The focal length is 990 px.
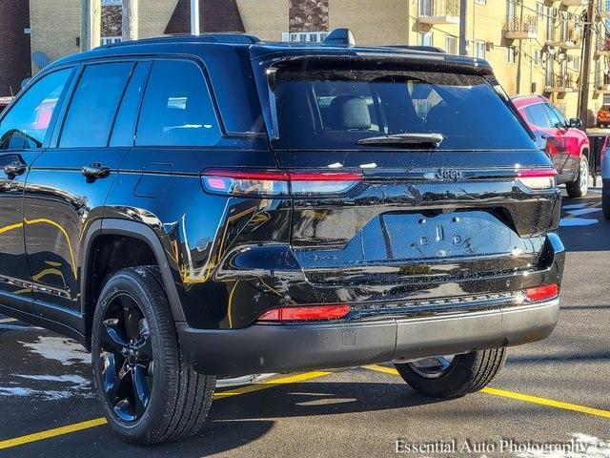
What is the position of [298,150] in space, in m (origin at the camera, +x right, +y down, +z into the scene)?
(-0.03, -0.35, 4.35)

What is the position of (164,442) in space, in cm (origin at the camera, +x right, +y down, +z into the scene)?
(-69, 105, 486)

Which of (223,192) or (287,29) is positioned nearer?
(223,192)

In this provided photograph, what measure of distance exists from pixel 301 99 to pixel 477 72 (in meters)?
1.14

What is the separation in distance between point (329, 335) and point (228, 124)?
1.07m

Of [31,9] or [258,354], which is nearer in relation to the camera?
[258,354]

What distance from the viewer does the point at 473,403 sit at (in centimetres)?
566

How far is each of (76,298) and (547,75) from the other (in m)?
51.9

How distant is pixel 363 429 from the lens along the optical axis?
515 centimetres

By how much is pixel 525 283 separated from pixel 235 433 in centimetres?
166

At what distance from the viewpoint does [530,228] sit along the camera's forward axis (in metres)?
4.92

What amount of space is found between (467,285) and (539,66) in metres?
50.4

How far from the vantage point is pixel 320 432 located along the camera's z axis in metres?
5.10

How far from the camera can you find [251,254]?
4.27m

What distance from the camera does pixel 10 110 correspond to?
257 inches

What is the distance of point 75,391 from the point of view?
5914 millimetres

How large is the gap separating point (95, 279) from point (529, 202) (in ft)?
7.54

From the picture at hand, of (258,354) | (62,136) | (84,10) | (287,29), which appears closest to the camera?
(258,354)

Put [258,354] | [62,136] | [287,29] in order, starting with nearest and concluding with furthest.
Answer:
[258,354]
[62,136]
[287,29]

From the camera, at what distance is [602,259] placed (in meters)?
11.2

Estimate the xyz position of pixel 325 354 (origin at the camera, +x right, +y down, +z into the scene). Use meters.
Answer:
(0.09, 0.55, 4.31)

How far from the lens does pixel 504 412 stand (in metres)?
5.43

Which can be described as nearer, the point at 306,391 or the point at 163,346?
the point at 163,346
